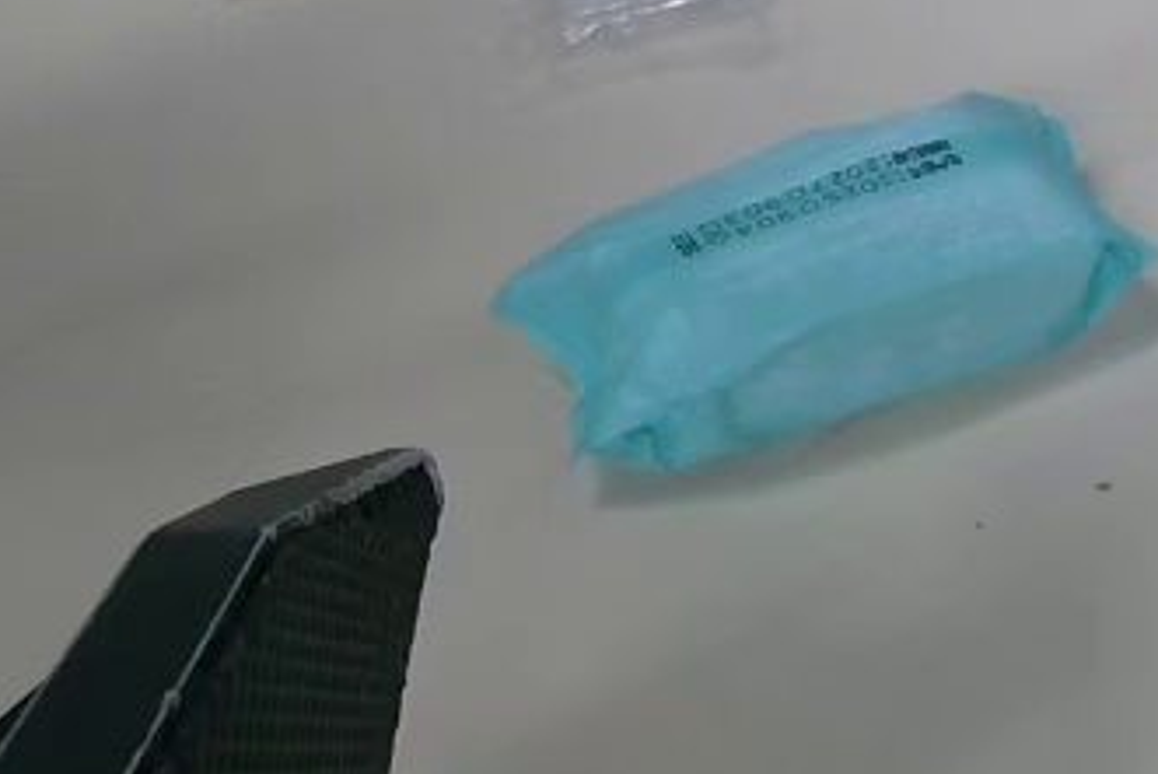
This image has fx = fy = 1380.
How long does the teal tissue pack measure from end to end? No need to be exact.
83 mm.

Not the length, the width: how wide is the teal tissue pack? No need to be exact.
41 mm.

